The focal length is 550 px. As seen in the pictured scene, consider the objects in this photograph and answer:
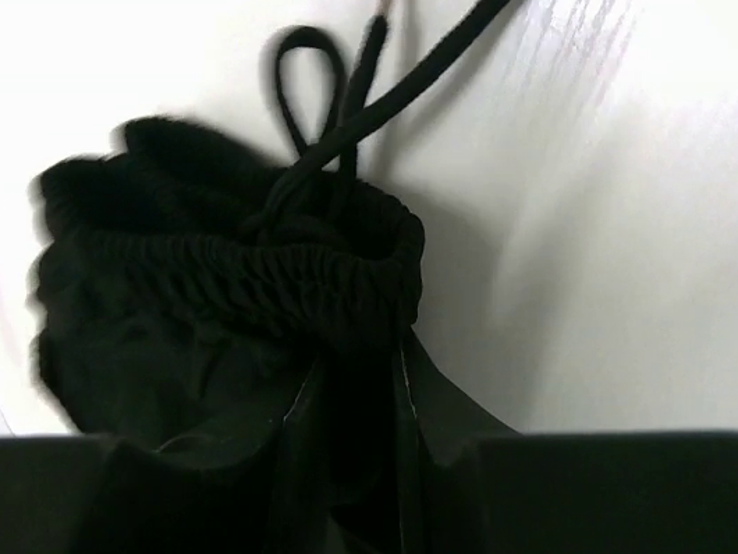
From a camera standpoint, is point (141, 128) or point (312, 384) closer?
point (312, 384)

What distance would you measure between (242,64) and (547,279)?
4.51 inches

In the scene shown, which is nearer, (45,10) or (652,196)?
(652,196)

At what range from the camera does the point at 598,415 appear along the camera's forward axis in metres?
0.150

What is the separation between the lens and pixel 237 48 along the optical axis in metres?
0.173

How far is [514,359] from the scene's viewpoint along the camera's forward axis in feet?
0.518

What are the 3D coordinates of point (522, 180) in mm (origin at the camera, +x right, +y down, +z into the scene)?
(38, -24, 134)

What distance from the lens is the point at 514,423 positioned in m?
0.168

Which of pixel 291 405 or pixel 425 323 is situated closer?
pixel 291 405

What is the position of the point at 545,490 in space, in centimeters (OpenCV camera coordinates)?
(1.0, 1.2, 3.1)

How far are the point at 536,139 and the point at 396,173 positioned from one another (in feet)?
0.135

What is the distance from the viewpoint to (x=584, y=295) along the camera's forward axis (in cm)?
13.7

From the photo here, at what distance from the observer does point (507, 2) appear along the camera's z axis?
0.376ft

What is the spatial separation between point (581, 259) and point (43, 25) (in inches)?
9.15

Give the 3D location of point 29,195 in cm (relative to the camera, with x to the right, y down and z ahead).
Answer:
(-18.2, -4.4, 29.8)

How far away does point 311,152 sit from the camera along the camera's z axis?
0.464ft

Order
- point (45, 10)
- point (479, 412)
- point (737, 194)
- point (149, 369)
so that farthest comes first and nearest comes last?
point (45, 10)
point (149, 369)
point (737, 194)
point (479, 412)

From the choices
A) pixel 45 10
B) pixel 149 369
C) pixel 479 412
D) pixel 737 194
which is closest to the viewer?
pixel 479 412

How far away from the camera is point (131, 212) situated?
6.38 inches

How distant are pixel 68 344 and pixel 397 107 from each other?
0.382 ft

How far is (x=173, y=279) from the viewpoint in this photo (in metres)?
0.140

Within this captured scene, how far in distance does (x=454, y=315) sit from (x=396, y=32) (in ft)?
0.261

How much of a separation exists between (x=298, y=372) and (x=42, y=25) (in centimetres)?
21.2
